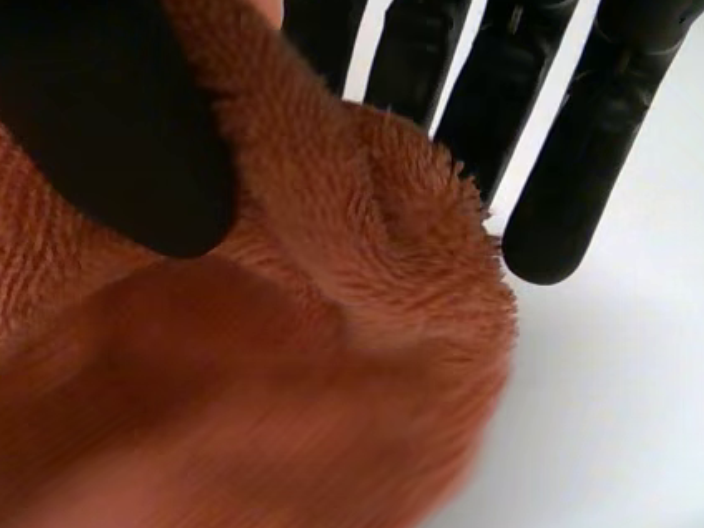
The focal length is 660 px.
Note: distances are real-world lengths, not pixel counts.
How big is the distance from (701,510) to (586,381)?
7.6 cm

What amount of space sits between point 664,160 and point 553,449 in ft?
0.724

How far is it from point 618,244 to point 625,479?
139mm

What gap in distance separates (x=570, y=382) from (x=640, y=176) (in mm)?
160

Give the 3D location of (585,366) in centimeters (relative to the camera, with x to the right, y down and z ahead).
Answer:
(12.0, 5.3, 33.8)

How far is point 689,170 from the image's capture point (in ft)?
1.389

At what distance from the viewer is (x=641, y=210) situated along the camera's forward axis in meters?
0.401

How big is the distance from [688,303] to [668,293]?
0.039ft

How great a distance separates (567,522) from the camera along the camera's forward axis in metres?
0.292

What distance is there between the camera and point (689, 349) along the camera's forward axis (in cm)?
35.3

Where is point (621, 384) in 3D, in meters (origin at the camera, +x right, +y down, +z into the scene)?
(0.138, 0.062, 0.336)

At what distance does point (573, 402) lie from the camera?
1.068ft

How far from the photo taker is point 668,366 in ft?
1.133

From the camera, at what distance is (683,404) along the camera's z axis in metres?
0.334

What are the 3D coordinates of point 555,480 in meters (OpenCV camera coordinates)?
(0.094, 0.100, 0.302)

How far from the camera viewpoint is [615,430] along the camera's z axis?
0.321m

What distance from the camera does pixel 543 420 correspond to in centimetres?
31.8
